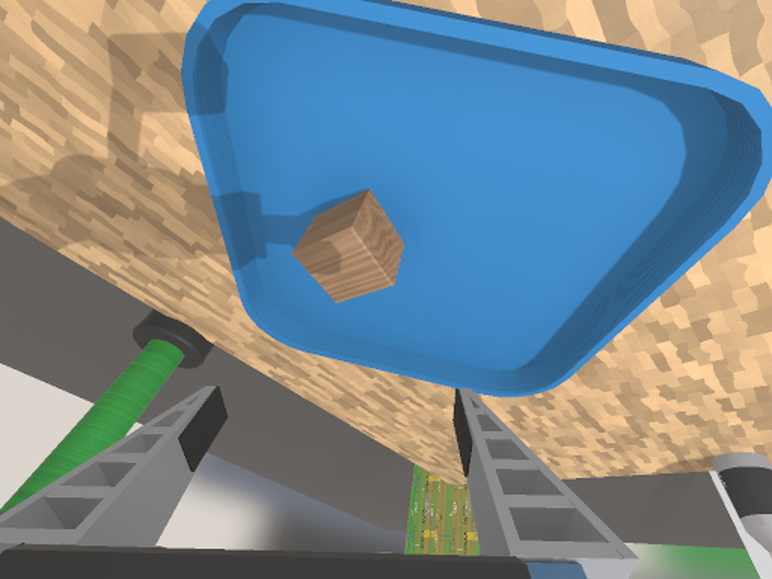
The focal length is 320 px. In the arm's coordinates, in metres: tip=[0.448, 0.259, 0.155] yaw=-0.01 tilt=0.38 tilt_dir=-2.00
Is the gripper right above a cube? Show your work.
Cube: at (352, 248)
Where the gripper would land: (405, 184)
Error right in the picture ~ -0.026 m
Error up in the picture ~ -0.018 m
Picture right, in the arm's axes = (cos(yaw), sin(yaw)) = (cos(-0.01), sin(-0.01)) = (1.000, -0.010)
Picture up, in the arm's axes = (-sin(yaw), cos(yaw)) = (0.010, 1.000)
Move = error right * picture right + error up * picture up = -0.026 * (1.000, -0.010) + (-0.018) * (0.010, 1.000) = (-0.026, -0.018) m
Target = tip + move = (0.448, 0.259) + (-0.026, -0.018) = (0.422, 0.241) m
Distance to move = sqrt((-0.026)**2 + (-0.018)**2) = 0.032 m
Lined up (within 0.02 m)? 0.032 >= 0.02, so no
